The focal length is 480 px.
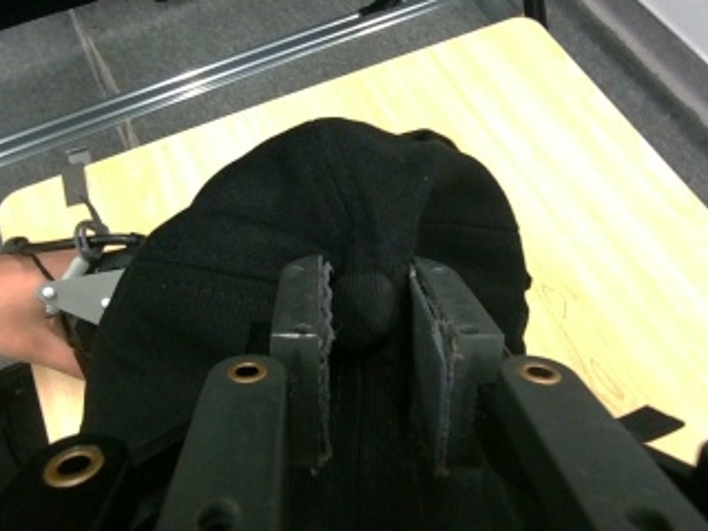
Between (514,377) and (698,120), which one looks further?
(698,120)

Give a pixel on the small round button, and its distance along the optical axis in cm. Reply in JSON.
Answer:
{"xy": [363, 308], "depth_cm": 10.3}

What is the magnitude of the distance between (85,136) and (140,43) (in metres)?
0.333

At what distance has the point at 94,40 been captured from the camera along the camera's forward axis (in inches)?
51.00

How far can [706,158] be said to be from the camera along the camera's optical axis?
129.1cm

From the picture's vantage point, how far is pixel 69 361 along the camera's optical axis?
314 millimetres

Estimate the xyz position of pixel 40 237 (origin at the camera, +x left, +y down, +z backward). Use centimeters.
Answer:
(27.6, -2.4, -40.4)

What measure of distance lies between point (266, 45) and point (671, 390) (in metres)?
1.254

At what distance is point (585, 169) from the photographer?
47.8cm

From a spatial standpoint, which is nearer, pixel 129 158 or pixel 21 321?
pixel 21 321

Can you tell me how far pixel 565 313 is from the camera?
0.415 meters

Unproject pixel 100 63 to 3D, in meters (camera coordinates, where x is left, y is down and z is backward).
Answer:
(0.693, -0.554, -1.264)

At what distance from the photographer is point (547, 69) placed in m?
0.527

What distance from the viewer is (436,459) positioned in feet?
0.277

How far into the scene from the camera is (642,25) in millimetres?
1417

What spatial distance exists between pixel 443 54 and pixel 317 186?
464 mm

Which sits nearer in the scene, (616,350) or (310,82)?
(616,350)

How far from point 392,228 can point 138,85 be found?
53.44 inches
